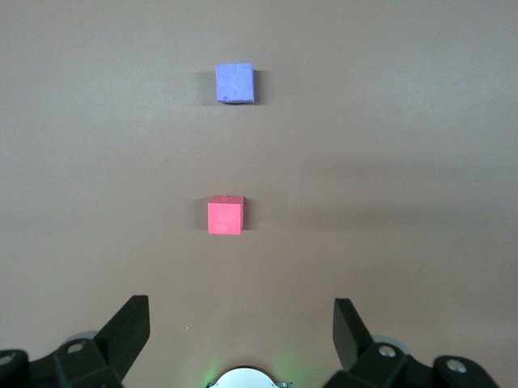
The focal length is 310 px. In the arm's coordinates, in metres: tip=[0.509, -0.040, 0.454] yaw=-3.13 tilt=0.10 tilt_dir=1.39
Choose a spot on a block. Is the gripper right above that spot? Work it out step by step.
Block: pixel (235, 77)
Spot straight below the gripper: (260, 185)
Gap right in the picture ≈ -0.037 m
Gap up in the picture ≈ 0.192 m
Picture right, in the arm's axes = (cos(yaw), sin(yaw)) = (cos(-3.13), sin(-3.13)) = (-1.000, -0.012)
Picture up, in the arm's axes = (-sin(yaw), cos(yaw)) = (0.012, -1.000)
Move = gap right × picture right + gap up × picture up = -0.037 × (-1.000, -0.012) + 0.192 × (0.012, -1.000) = (0.039, -0.192) m
Target = tip + move = (0.509, -0.040) + (0.039, -0.192) = (0.548, -0.232) m
Distance to move = √(0.039² + (-0.192)²) = 0.196 m
Lined up (within 0.02 m)? 0.196 ≥ 0.02, so no
